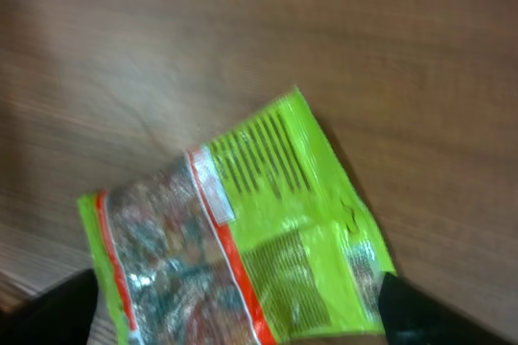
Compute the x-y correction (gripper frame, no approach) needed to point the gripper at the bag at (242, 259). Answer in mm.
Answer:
You'd move 2 mm right and 61 mm down.
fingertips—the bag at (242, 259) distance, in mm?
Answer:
Close to 103 mm.
